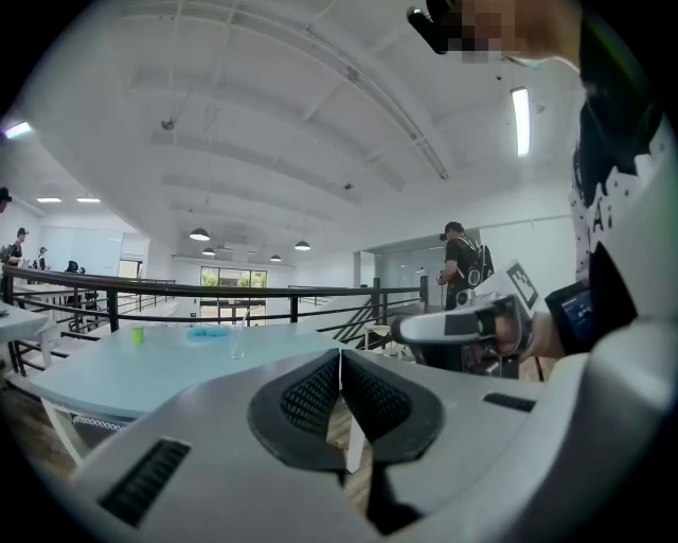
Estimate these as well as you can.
(1) Which one's nearer, point (371, 134) or point (282, 193)? Reply in plain English.
Solution: Point (371, 134) is nearer the lens.
(2) Is point (412, 149) less than 4.8 metres away from where the picture was taken? Return a boolean.
Solution: true
(3) Is it more than 3 metres from the camera to point (242, 268)? Return a boolean.
Solution: true
